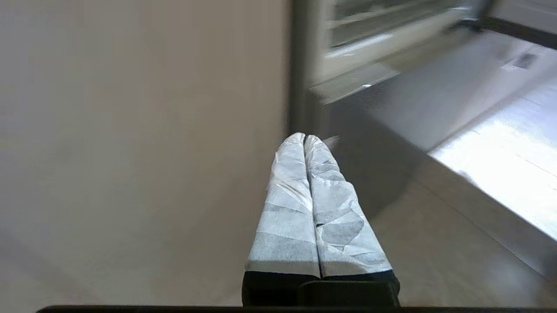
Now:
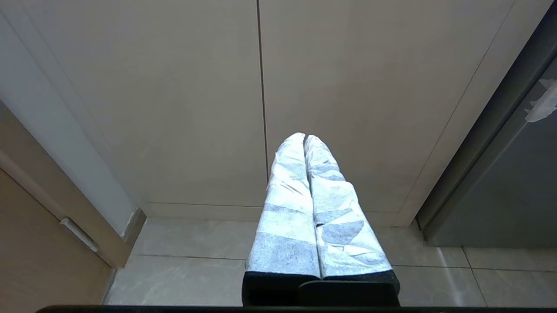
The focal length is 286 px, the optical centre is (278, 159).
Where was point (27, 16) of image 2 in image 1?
out of view
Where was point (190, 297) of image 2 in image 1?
out of view
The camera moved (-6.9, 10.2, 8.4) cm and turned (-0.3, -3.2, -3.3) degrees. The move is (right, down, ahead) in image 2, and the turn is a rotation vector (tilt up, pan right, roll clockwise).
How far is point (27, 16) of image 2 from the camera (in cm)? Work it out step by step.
In image 1: out of view, so can't triangulate
Estimated depth ~ 53.2 cm
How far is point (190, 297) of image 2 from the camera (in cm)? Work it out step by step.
In image 1: out of view, so can't triangulate
Estimated depth ~ 88.9 cm
